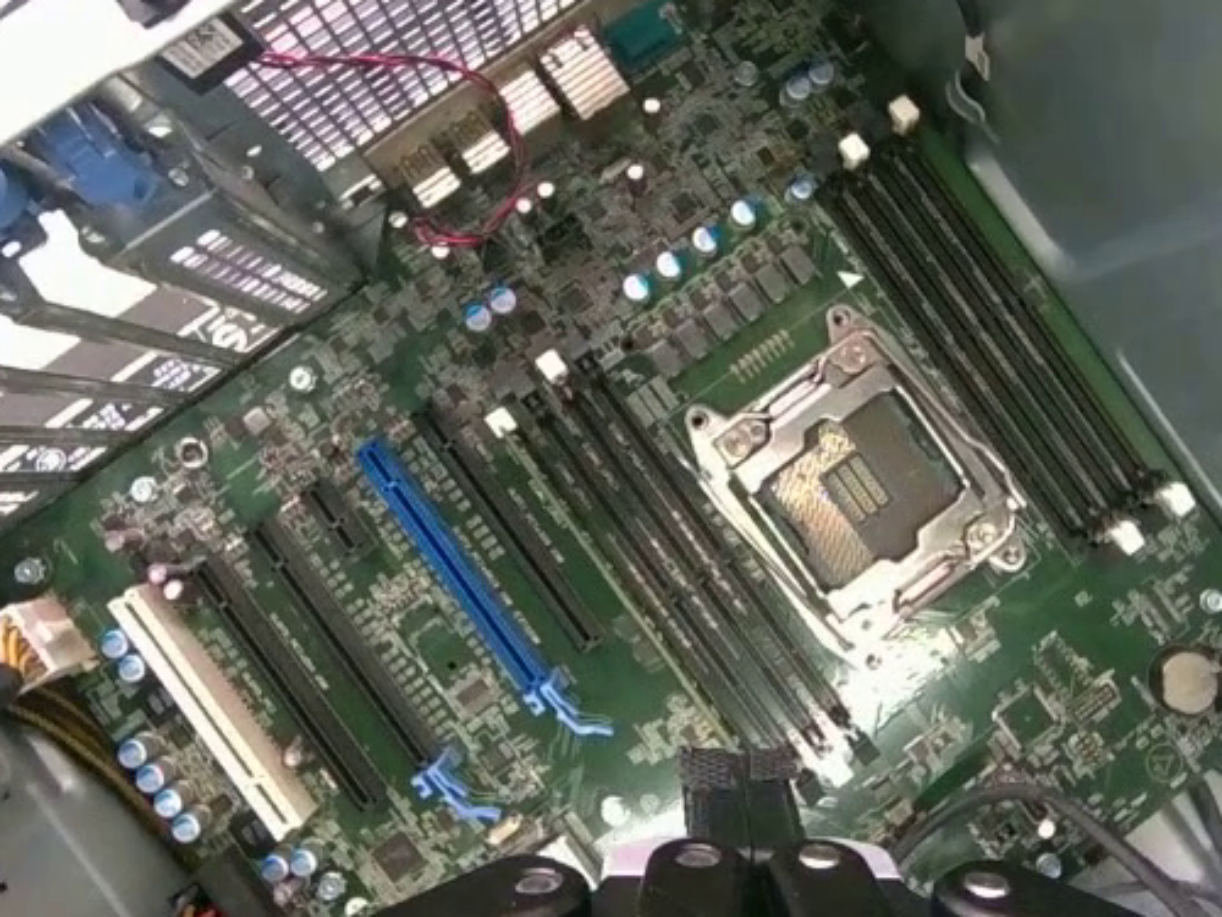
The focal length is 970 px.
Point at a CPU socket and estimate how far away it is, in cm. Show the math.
Pixel: (851, 475)
Edges: (770, 560), (948, 407)
Size in the image = √((948 - 770)² + (560 - 407)²) = 235 px
Physical size ≈ 7.6 cm
Depth = focal length · physical size / size in the image = 970 · 7.6 / 235 = 31.4 cm
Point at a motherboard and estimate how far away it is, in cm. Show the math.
Pixel: (744, 456)
Edges: (272, 888), (1047, 287)
Size in the image = √((1047 - 272)² + (888 - 287)²) = 981 px
Physical size ≈ 30.8 cm
Depth = focal length · physical size / size in the image = 970 · 30.8 / 981 = 30.5 cm
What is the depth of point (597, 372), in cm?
30.0
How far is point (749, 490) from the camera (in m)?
0.305
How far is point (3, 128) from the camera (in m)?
0.152
